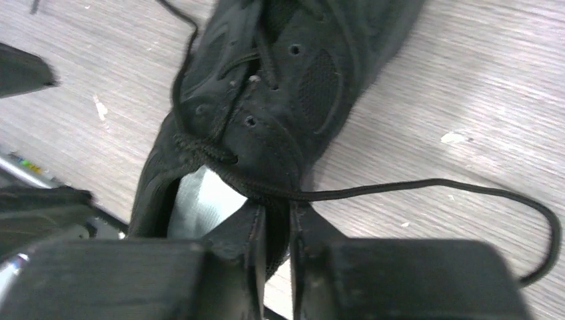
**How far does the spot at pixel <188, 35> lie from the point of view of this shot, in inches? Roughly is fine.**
Roughly 8in from the viewpoint.

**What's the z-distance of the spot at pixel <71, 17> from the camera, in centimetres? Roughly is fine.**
Somewhere near 24cm.

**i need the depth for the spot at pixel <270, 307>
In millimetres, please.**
That's 251mm.

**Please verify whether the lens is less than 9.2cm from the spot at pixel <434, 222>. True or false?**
false

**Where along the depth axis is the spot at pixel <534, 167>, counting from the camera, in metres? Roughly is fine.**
Close to 0.16m.

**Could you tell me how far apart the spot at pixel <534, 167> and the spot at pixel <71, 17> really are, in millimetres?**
Around 355mm.

